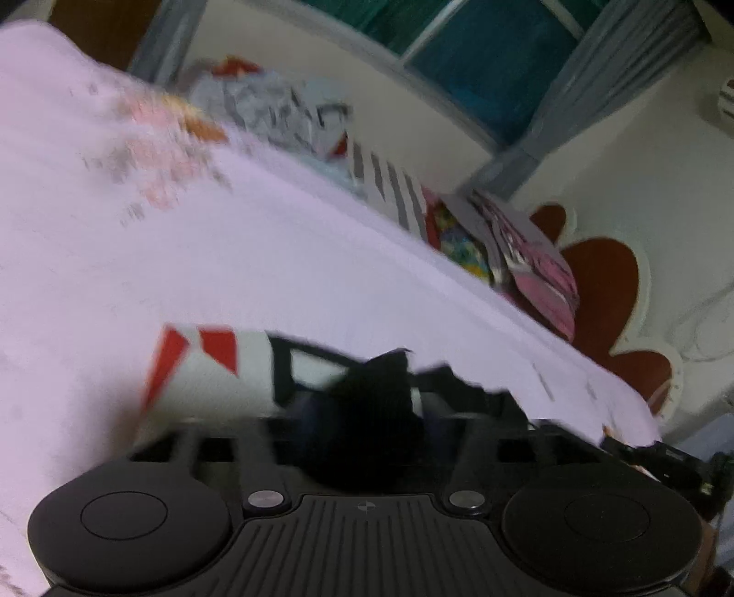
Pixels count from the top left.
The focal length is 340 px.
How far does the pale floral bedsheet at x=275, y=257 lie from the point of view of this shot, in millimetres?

221 millimetres

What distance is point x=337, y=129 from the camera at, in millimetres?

1103 millimetres

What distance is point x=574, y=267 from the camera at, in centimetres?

144.4 centimetres

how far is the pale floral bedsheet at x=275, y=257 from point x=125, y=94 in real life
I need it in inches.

9.1 inches

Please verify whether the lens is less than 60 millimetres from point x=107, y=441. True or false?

false

